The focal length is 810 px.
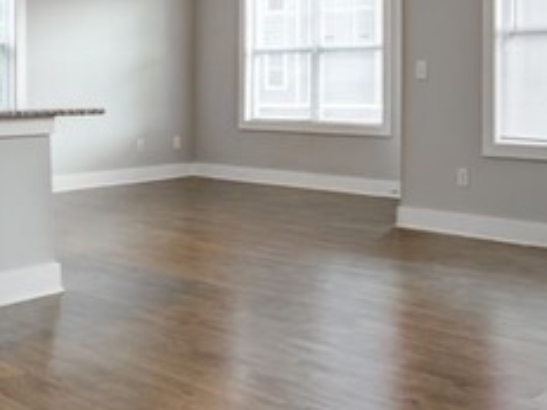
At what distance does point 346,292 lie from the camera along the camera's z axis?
4.27m

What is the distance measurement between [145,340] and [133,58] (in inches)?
221

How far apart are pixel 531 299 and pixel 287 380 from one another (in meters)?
1.61

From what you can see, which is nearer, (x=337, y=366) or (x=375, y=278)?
(x=337, y=366)

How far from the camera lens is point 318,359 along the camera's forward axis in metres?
3.30

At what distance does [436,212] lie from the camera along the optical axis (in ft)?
19.4

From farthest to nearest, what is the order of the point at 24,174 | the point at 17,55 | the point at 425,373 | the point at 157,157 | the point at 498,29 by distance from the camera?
the point at 157,157, the point at 17,55, the point at 498,29, the point at 24,174, the point at 425,373

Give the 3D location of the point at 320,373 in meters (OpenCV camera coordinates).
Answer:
(0.18, 0.61, 3.15)

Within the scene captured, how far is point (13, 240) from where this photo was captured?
4090mm

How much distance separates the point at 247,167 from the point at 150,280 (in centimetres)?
443

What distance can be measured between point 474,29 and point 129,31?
4.24 meters

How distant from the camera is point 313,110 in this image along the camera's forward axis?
8248mm

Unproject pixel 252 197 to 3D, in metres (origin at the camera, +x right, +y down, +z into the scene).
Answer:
(-0.19, -0.09, 7.62)

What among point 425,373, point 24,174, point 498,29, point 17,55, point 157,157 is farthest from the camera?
point 157,157

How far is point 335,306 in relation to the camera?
401 centimetres

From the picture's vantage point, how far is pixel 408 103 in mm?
5975

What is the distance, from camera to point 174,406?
9.34 ft

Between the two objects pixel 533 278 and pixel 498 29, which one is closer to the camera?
pixel 533 278

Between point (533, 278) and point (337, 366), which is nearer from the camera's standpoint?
point (337, 366)

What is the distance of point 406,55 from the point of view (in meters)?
5.94

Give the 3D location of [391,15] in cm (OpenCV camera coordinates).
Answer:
(112, -178, 743)

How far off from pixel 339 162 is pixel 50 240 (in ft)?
14.0

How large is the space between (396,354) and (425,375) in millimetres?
250
